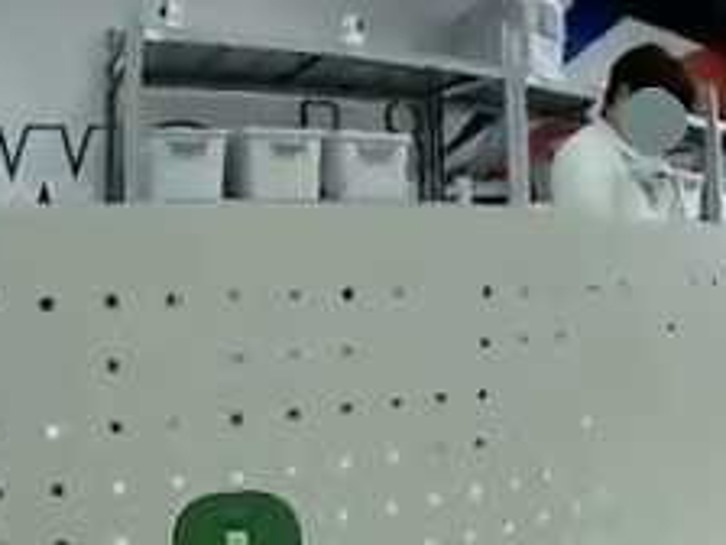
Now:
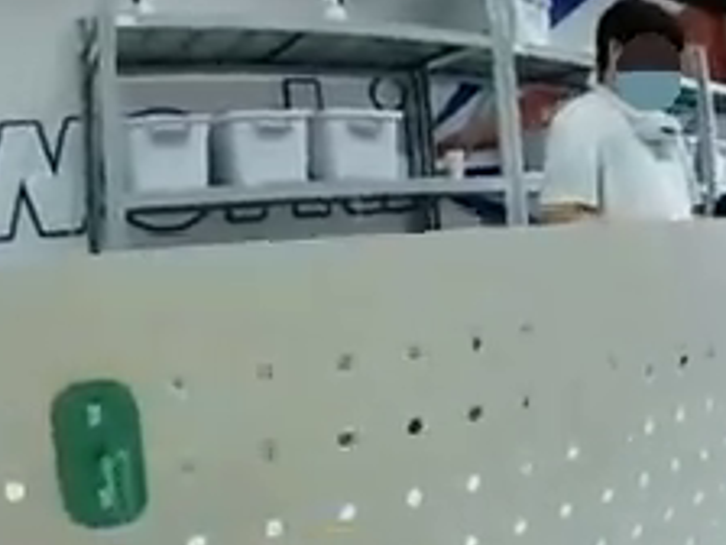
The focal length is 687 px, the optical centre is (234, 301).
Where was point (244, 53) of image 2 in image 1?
[265, 72]
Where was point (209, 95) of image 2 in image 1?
[228, 111]
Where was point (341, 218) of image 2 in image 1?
hidden
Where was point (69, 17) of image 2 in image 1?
[99, 28]
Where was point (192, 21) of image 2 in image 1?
[217, 38]
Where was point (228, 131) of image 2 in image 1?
[245, 146]
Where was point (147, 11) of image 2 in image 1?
[173, 26]
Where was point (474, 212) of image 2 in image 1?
hidden
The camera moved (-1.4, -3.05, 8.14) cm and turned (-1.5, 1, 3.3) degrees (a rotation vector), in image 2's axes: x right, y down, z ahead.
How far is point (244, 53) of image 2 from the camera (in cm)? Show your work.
In image 1: (265, 72)
Lens distortion: too large to triangulate
Estimated depth ≈ 244.3 cm
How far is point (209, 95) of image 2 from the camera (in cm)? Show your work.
In image 1: (228, 111)
Lens distortion: small
Corrected for the turn = (228, 111) rotated by (1.5, -1, -3.3) degrees = (204, 92)
Shift in x = 204 − 209 = -5 px, too small to triangulate
Estimated depth ≈ 267.6 cm
